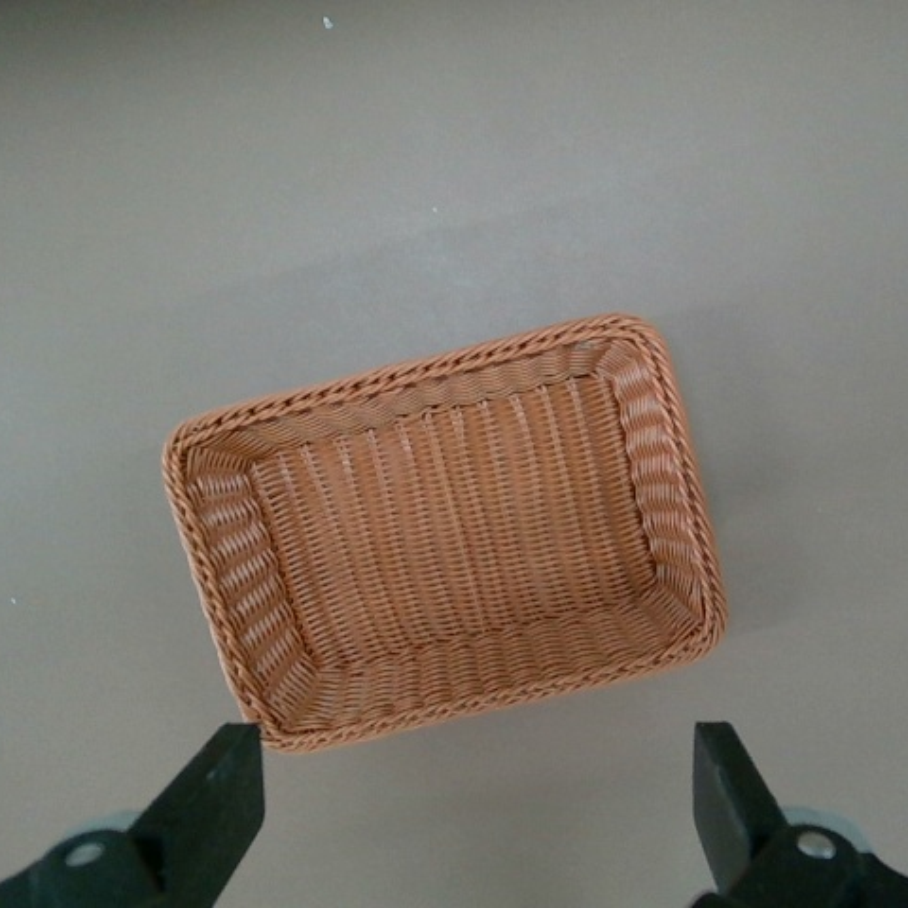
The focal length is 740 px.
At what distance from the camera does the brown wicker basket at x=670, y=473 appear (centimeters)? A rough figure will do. 50 cm.
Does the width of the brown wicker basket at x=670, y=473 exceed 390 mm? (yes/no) No.
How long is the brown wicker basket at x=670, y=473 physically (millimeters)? 344 mm.
